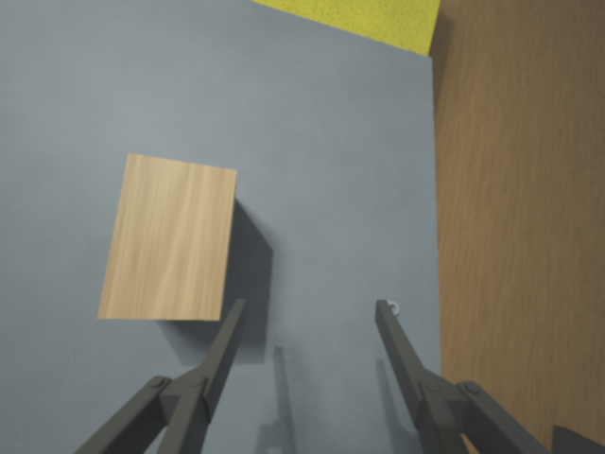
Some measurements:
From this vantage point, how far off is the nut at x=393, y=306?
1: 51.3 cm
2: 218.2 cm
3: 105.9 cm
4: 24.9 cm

4

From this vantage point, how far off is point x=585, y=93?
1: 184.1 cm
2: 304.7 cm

1

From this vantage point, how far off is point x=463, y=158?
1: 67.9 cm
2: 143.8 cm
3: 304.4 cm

2

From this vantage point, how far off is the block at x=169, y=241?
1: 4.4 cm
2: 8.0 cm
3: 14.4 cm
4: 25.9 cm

3

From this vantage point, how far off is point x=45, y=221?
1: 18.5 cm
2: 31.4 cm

1

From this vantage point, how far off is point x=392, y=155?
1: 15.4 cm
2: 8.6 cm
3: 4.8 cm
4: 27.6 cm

4

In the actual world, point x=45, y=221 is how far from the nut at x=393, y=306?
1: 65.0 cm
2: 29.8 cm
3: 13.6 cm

2

